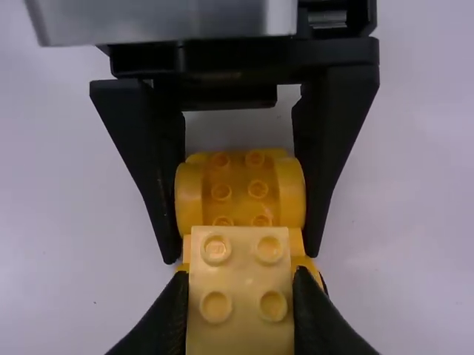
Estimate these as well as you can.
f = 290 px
(1) In this picture, how far from the camera is the separate yellow block at [241, 295]? Tell me briefly.
Solution: 83 mm from the camera.
